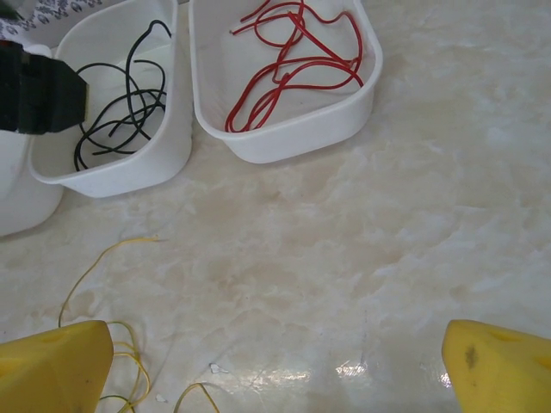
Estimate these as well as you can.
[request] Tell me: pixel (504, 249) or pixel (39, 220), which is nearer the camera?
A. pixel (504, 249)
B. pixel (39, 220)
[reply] A. pixel (504, 249)
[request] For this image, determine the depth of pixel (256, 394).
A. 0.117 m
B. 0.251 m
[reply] B. 0.251 m
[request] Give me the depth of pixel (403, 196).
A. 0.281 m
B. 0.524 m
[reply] A. 0.281 m
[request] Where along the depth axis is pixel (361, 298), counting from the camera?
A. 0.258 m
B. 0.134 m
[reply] A. 0.258 m
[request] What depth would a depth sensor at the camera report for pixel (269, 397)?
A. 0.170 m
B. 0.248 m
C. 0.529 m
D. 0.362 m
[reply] B. 0.248 m
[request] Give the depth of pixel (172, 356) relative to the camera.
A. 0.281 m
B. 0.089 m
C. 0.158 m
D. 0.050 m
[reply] A. 0.281 m
